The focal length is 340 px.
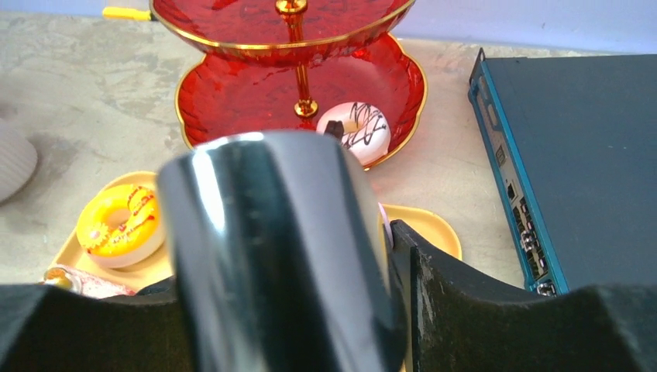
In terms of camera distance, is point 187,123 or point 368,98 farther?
point 368,98

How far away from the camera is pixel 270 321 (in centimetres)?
8.6

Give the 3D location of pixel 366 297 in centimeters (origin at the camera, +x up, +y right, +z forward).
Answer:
(-3.0, 0.9, 9.7)

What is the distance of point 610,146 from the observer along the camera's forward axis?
25.8 centimetres

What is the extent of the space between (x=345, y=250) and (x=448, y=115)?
0.286 meters

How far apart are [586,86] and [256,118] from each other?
308mm

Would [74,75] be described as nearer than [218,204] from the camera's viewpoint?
No

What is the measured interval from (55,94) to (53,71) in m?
0.047

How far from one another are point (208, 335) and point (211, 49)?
0.167 metres

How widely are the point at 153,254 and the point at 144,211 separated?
36 mm

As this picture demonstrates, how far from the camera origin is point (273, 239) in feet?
0.300

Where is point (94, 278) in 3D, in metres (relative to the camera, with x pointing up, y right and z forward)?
(-0.059, -0.164, 0.226)

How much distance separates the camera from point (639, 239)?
216 mm

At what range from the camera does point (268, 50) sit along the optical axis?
7.20 inches

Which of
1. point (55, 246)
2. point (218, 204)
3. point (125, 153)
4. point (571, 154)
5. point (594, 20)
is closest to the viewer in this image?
point (218, 204)

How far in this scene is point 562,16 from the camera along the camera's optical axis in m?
0.399

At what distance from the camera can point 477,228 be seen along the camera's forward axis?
0.273 metres

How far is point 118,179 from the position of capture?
299 millimetres

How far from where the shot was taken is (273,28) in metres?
0.249

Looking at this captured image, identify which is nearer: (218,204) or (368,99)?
(218,204)

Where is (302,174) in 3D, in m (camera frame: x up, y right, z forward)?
(0.005, -0.010, 0.101)

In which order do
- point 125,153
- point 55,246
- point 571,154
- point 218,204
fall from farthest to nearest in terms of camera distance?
point 125,153 → point 55,246 → point 571,154 → point 218,204
